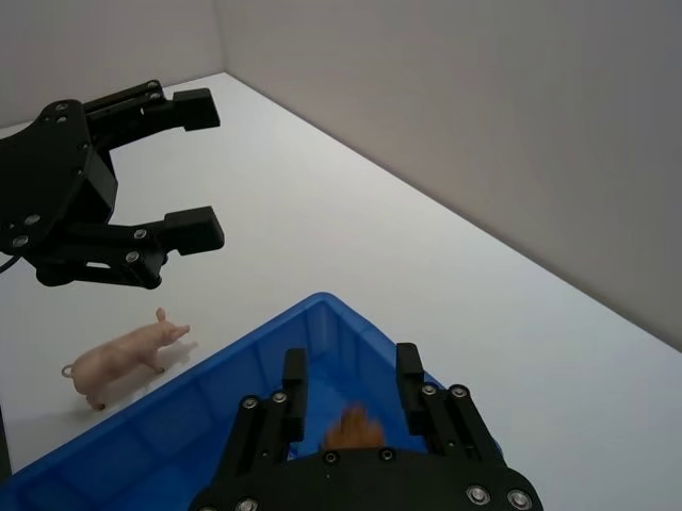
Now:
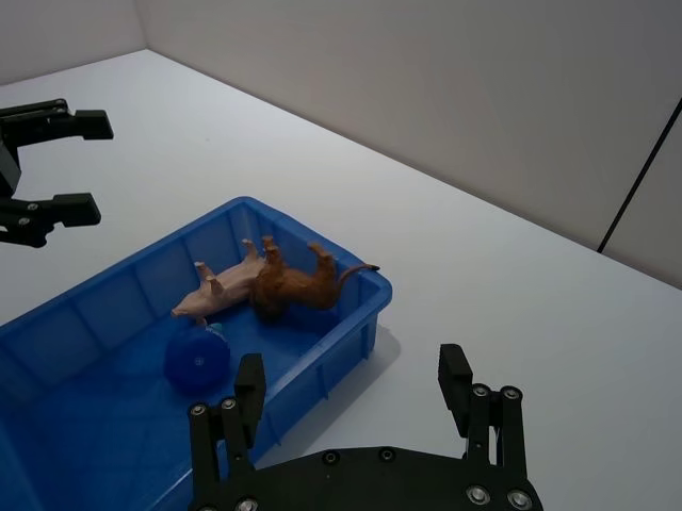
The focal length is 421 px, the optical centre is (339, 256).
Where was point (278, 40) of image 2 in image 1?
[366, 85]
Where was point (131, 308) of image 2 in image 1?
[192, 417]
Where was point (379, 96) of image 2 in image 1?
[478, 162]
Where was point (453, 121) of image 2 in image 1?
[567, 206]
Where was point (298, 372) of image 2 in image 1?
out of view
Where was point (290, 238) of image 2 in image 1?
[375, 356]
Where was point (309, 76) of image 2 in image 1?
[397, 127]
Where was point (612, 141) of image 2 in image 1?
out of view
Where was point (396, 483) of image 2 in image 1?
on the gripper
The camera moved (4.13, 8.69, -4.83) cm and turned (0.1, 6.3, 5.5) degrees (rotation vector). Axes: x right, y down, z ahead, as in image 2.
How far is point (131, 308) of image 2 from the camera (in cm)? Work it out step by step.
In image 1: (192, 417)
Lens distortion: small
Corrected for the turn = (192, 417) rotated by (-0.1, -6.3, -5.5) degrees = (155, 441)
Disparity in y = 441 - 308 = 133 px
Pixels from centre = 441 - 256 = 185 px
Depth = (focal length * move down - pixels from centre * move ahead) / disparity = (421 * 8.69 - 185 * (-4.83)) / 133 = (3658.49 - (-893.55)) / 133 = 4552.04 / 133 = 34.2 cm
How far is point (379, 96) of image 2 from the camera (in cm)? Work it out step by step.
In image 1: (478, 162)
Lens distortion: small
Corrected for the turn = (478, 162) rotated by (-0.1, -6.3, -5.5) degrees = (419, 155)
Disparity in y = 155 - 96 = 59 px
Pixels from centre = 155 - 256 = -101 px
Depth = (focal length * move down - pixels from centre * move ahead) / disparity = (421 * 8.69 - (-101) * (-4.83)) / 59 = (3658.49 - 487.83) / 59 = 3170.66 / 59 = 53.7 cm
